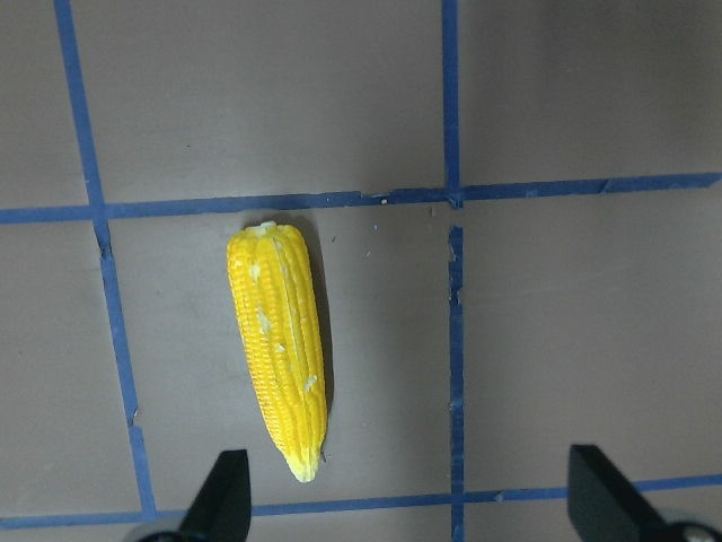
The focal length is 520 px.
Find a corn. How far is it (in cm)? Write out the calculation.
Pixel: (269, 270)
Opposite edges: (247, 357), (321, 346)
Size in pixels = sqrt((321 - 247)^2 + (357 - 346)^2) = 75 px
True size ≈ 4.7 cm
Distance from the camera = focal length * true size / size in pixels = 520 * 4.7 / 75 = 32.6 cm
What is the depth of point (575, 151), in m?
0.346
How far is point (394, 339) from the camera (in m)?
0.377
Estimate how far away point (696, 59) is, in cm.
33.3
